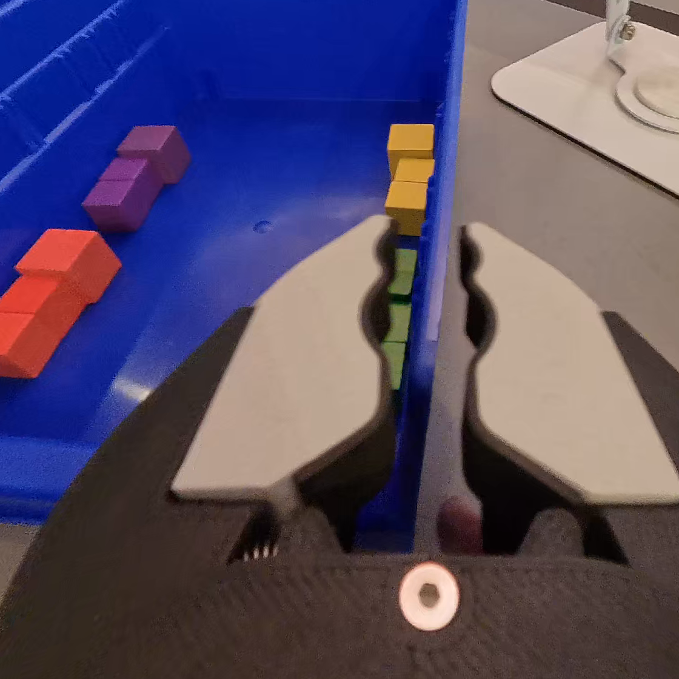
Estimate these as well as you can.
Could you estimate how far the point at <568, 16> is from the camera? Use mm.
360 millimetres from the camera.
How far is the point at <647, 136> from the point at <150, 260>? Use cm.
Around 29.8 centimetres.
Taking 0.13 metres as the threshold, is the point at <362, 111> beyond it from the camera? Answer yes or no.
yes
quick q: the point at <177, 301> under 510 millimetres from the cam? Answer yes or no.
yes
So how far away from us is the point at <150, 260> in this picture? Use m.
It's 0.272 metres away.
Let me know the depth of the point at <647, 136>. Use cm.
It's roughly 25.8 centimetres from the lens.
